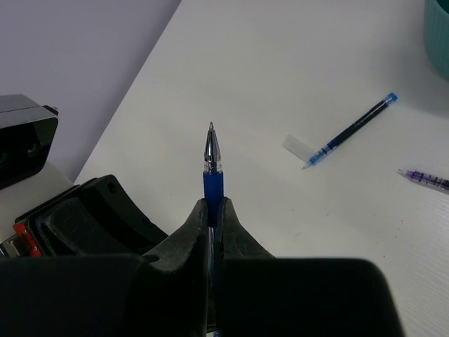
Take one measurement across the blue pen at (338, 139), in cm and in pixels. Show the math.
True size ≈ 12.2 cm
Edges: (302, 168), (395, 95)
Size in the image = √((395 − 302)² + (168 − 95)²) = 118 px
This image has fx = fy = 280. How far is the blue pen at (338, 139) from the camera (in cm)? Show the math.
Distance from the camera = focal length × true size ÷ size in the image = 280 × 12.2 ÷ 118 = 28.9 cm
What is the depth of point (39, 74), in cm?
48.5
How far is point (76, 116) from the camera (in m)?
0.557
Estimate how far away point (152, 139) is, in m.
0.486
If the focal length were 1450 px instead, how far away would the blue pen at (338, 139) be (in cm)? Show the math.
Distance from the camera = focal length × true size ÷ size in the image = 1450 × 12.2 ÷ 118 = 149.9 cm
